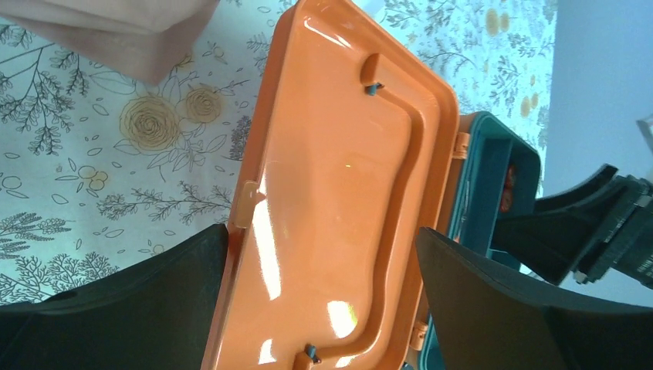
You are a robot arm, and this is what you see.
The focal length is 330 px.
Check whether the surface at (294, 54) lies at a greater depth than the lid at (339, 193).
no
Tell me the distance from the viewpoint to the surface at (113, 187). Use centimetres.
about 22.7 cm
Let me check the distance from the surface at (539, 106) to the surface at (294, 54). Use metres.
about 0.642 m
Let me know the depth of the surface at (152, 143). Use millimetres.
about 239 mm
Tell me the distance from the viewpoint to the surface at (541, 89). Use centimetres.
about 62.7 cm
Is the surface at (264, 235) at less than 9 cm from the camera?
no
